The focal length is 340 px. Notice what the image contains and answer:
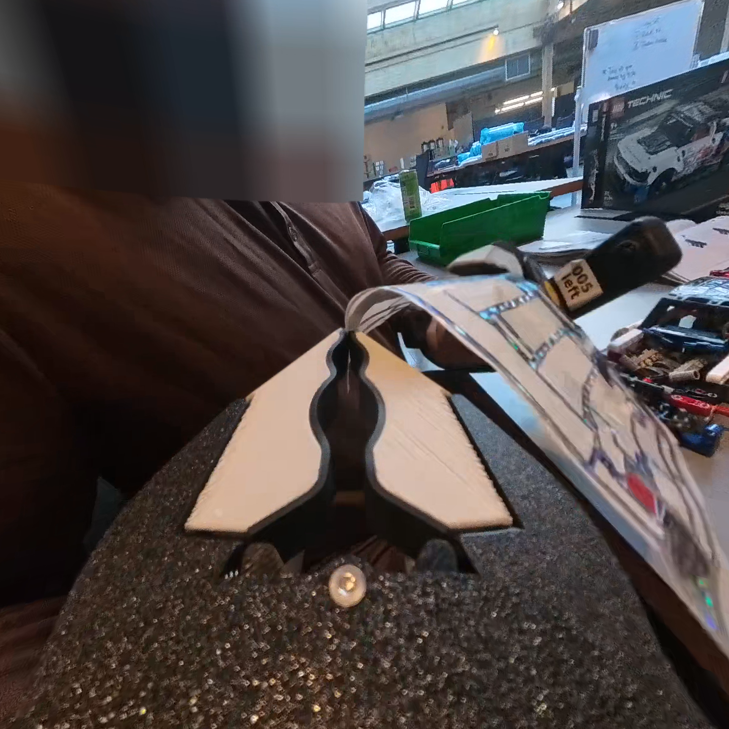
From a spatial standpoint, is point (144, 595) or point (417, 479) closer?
point (144, 595)

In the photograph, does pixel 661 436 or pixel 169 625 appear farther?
pixel 661 436

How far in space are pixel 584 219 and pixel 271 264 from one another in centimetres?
96.2

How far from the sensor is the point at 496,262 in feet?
0.778

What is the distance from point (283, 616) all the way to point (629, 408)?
0.726 feet

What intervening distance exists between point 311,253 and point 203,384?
0.165 m

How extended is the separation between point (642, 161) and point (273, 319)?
102.7 centimetres

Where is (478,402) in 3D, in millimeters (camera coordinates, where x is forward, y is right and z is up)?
(396, 129, -44)

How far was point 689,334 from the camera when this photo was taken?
0.305 metres

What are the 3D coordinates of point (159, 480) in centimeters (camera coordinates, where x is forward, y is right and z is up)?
(7.0, -4.4, -2.5)

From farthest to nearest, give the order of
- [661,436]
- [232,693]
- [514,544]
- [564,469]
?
1. [564,469]
2. [661,436]
3. [514,544]
4. [232,693]

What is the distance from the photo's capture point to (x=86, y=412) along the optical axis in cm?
20.0

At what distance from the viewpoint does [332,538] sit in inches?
12.42

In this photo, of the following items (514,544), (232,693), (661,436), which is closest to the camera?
(232,693)

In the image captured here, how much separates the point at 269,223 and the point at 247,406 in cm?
24.7

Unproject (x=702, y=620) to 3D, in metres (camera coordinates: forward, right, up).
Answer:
(0.158, 0.150, -0.114)

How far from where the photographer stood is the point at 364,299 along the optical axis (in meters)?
0.133

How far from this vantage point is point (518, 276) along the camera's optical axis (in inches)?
8.40

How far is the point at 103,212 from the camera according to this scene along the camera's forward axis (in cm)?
19.9

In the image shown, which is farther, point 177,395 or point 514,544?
point 177,395

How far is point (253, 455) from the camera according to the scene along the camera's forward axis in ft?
0.253

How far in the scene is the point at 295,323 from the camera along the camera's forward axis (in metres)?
0.265

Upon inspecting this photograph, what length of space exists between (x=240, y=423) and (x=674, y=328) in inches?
15.17
